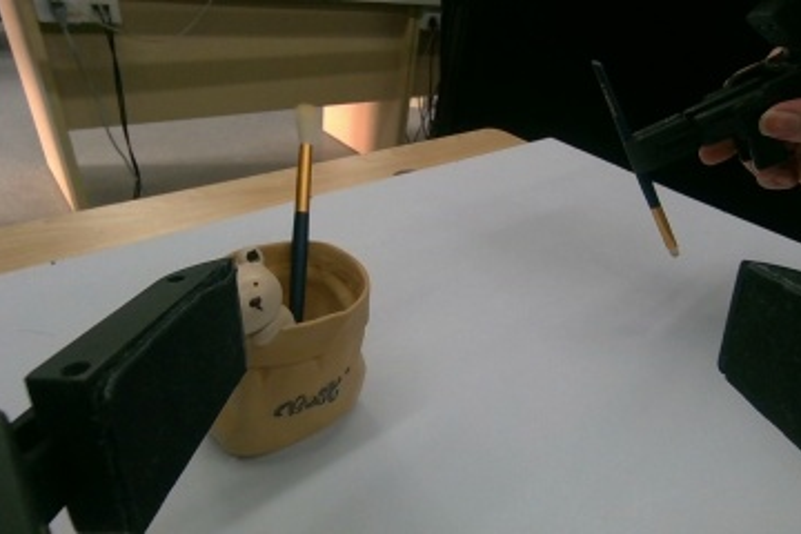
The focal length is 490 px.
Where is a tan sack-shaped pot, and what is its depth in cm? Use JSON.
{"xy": [294, 394], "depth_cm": 21.4}
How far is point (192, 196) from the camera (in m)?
0.456
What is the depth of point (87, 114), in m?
1.289
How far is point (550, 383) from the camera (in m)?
0.298
